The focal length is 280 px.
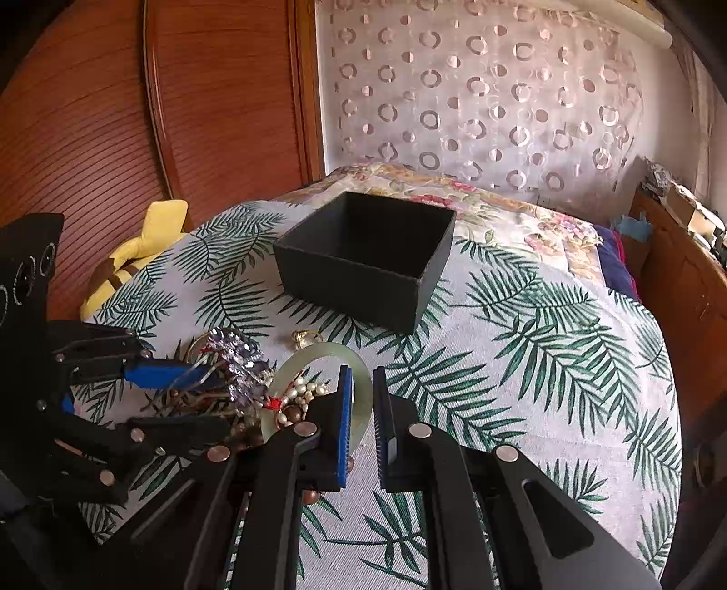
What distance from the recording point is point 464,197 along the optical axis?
1.14 meters

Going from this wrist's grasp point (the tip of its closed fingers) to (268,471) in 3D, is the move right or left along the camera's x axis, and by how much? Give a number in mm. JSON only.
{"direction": "left", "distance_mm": 25}

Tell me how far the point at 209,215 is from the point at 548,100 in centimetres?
202.5

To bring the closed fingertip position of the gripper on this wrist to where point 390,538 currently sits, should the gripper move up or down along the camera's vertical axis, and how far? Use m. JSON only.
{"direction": "down", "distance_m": 0.090}

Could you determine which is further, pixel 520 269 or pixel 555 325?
pixel 520 269

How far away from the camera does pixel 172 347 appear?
0.709ft

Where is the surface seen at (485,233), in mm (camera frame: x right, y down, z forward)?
(438, -258, 901)

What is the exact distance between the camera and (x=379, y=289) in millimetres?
196

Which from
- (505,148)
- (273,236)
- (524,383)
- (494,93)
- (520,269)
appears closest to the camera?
(524,383)

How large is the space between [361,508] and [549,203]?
2.15 m

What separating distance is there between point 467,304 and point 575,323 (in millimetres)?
117

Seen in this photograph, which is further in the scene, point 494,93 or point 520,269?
point 494,93

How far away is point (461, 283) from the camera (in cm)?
26.2

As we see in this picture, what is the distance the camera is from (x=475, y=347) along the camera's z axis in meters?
0.20

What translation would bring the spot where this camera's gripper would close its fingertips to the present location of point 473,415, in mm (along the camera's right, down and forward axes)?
(72, 35, 35)

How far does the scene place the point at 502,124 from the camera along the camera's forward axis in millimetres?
1400

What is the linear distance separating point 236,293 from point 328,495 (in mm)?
211

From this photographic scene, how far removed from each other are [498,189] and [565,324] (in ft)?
6.25

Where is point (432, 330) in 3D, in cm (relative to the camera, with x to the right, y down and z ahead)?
(5.7, 1.9, 22.1)

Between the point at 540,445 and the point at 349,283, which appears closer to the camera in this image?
the point at 540,445

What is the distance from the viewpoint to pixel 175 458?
0.467 ft

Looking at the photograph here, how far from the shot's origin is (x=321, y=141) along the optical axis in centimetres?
205.2

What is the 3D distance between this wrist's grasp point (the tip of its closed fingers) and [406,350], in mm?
85

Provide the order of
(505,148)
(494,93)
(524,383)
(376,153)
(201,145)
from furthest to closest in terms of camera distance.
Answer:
(376,153) > (505,148) > (494,93) > (201,145) > (524,383)

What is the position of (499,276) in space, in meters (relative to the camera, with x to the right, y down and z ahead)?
(0.144, -0.032, 0.268)

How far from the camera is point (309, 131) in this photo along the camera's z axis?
1.18m

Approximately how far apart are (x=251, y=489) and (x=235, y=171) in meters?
1.13
